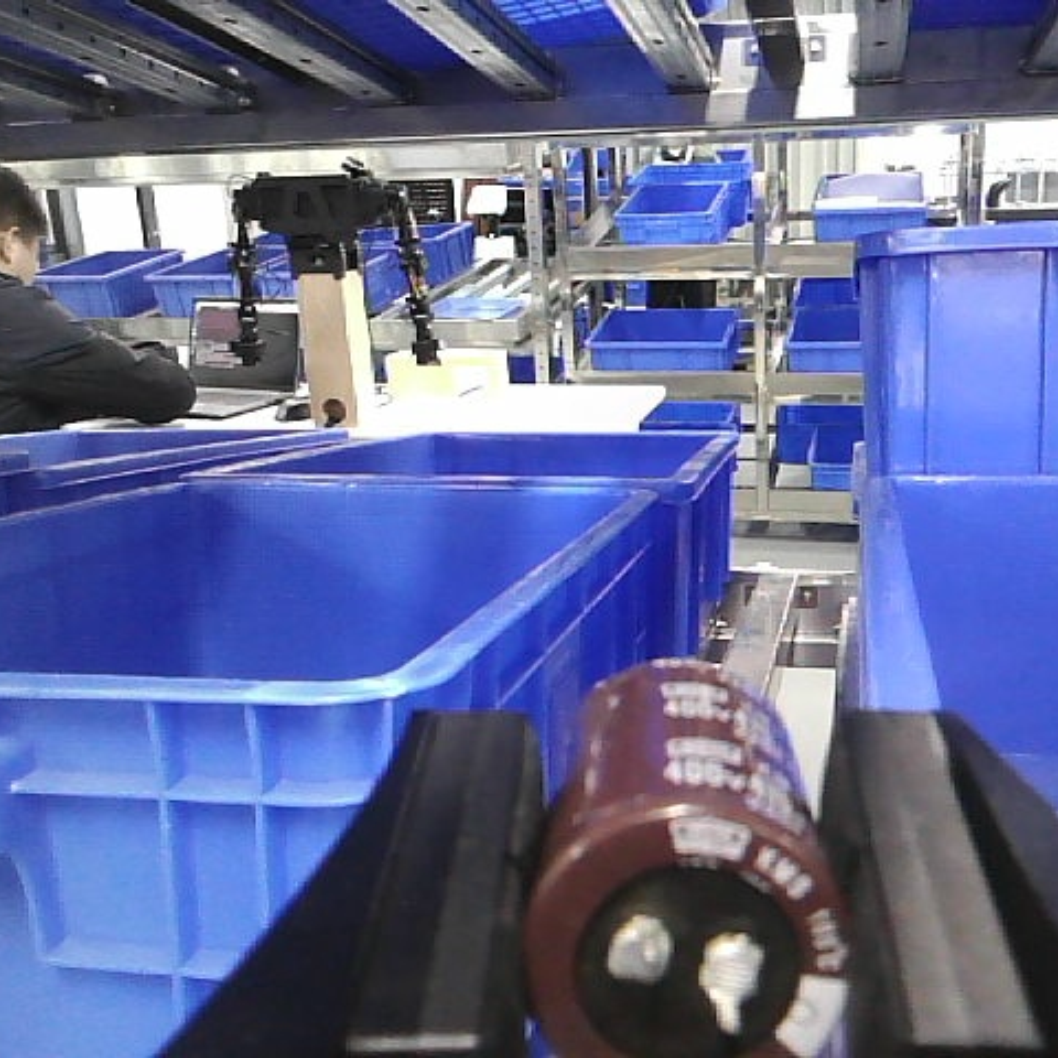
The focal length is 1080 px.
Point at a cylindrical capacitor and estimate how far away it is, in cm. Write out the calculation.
Position in the image: (682, 882)
Edge pixels: (538, 858), (825, 858)
Size in pixels = 825 - 538 = 287 px
True size ≈ 2.5 cm
Depth = focal length · true size / size in pixels = 1080 · 2.5 / 287 = 9.4 cm
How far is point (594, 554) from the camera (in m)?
0.45
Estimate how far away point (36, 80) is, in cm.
96.4
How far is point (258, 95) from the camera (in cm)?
102.8
